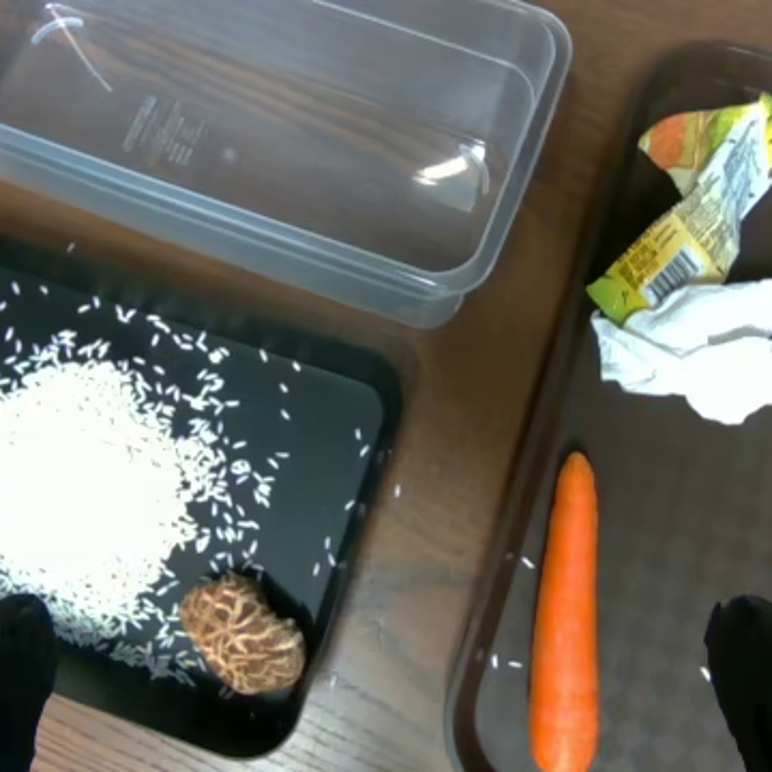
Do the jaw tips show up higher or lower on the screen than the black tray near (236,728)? Higher
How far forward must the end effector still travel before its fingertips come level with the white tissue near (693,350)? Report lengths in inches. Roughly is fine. 9 in
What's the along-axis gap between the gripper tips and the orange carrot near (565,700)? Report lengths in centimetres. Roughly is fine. 14 cm
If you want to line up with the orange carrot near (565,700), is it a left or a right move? Right
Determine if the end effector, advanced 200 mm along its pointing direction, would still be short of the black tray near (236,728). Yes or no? No
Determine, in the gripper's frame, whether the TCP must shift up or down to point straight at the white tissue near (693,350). Down
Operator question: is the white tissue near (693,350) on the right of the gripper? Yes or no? Yes
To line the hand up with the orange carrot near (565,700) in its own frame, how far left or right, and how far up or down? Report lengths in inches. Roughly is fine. 3 in to the right / 7 in down
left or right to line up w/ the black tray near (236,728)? Left
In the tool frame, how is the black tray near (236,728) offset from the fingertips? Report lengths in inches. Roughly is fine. 3 in to the left / 8 in down / 6 in forward
